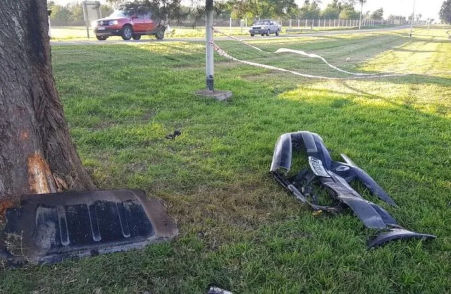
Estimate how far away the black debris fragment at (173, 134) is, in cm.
516.0
